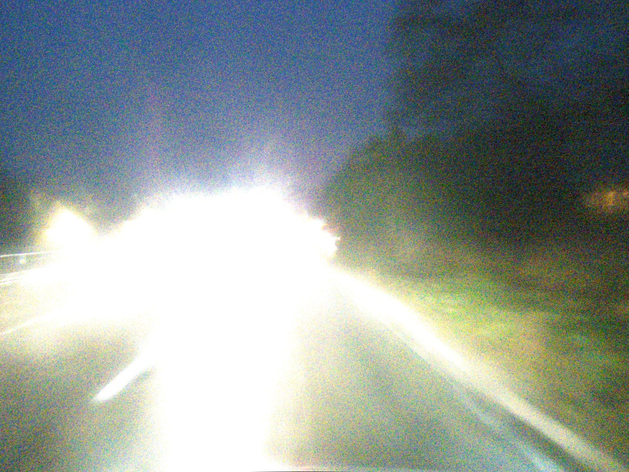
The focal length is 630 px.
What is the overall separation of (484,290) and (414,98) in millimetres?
11843

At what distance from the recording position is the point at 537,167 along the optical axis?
17489 millimetres

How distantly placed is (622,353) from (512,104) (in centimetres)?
1776

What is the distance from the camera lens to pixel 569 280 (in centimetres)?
1491

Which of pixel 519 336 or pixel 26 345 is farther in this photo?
pixel 26 345

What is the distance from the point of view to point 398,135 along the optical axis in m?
30.2

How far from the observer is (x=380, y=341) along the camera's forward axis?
28.7ft

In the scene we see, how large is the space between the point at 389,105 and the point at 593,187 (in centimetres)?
914

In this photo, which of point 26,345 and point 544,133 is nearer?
point 26,345

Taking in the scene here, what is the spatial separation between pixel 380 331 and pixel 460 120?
43.0 feet

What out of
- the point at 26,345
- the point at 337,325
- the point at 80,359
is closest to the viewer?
the point at 80,359

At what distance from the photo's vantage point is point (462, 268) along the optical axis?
808 inches

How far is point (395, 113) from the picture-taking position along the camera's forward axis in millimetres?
21735

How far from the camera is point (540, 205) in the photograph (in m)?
18.1

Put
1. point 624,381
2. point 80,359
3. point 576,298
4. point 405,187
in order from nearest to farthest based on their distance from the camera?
point 624,381, point 80,359, point 576,298, point 405,187

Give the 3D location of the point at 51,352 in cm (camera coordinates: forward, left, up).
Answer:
(819, 342, -144)

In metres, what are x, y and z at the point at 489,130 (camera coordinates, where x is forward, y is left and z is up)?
(23.08, -6.33, 3.63)

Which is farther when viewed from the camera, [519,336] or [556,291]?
[556,291]

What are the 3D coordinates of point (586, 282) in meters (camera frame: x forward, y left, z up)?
(14.08, -5.98, -0.97)

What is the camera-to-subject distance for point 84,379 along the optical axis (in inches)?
255

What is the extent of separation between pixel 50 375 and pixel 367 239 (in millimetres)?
36280

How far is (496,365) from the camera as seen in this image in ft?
22.4

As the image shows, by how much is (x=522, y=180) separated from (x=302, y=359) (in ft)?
45.7
